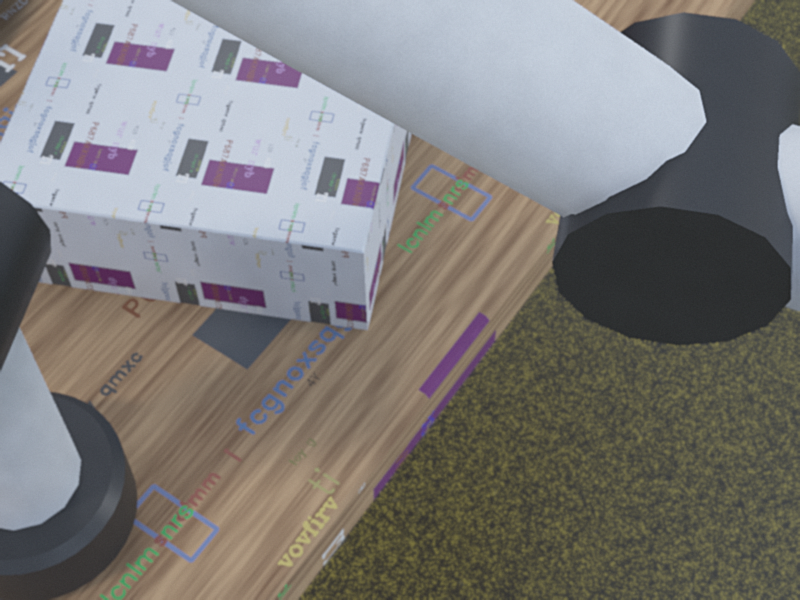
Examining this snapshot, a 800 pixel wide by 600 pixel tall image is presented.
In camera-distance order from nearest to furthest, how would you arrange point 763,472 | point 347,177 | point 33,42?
point 347,177 → point 33,42 → point 763,472

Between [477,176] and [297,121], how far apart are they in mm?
99

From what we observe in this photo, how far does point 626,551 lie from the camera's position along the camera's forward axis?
1.299m

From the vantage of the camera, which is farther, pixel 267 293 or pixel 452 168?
pixel 452 168

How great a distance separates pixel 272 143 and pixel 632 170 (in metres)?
0.269

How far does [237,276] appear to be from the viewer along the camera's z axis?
547mm

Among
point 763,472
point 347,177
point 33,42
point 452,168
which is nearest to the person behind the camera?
point 347,177

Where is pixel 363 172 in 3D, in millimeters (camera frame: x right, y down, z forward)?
(-15, -52, 538)

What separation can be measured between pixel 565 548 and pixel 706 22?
1.024 m

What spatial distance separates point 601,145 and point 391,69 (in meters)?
0.054

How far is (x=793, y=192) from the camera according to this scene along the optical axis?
0.314m

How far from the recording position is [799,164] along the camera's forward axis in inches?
12.43

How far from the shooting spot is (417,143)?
2.040 feet

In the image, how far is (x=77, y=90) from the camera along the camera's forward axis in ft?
1.849

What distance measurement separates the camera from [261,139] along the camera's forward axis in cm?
54.8

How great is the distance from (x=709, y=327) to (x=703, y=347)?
112.1 centimetres

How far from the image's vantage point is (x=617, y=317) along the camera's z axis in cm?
33.9

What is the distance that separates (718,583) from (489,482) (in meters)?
0.242

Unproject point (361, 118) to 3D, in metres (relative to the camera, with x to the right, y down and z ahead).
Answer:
(-0.016, -0.076, 0.554)

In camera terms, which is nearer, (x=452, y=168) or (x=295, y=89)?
(x=295, y=89)

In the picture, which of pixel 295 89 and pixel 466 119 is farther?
pixel 295 89

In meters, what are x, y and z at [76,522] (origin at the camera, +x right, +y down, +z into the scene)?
(-0.117, 0.081, 0.480)

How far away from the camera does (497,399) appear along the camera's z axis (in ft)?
4.571
